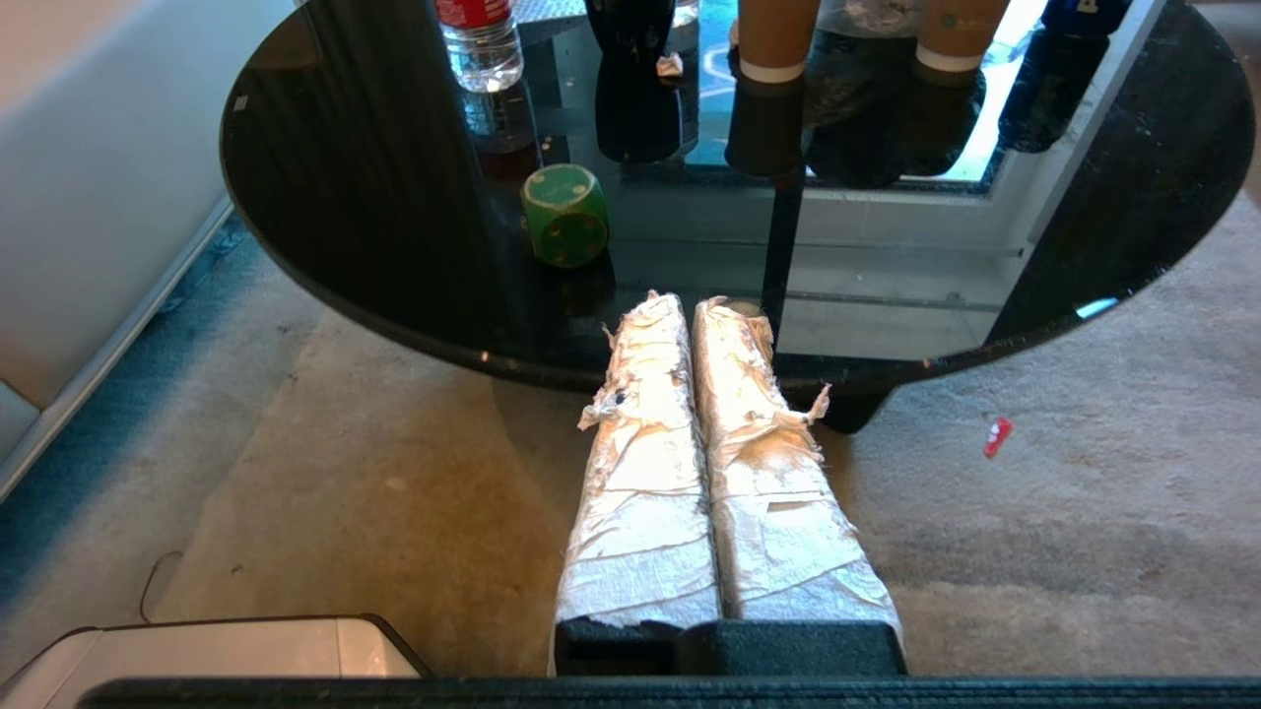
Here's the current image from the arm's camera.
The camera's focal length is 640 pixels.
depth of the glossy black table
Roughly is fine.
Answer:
About 0.45 m
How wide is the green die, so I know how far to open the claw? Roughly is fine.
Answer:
About 0.05 m
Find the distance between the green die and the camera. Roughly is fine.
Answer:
About 0.40 m
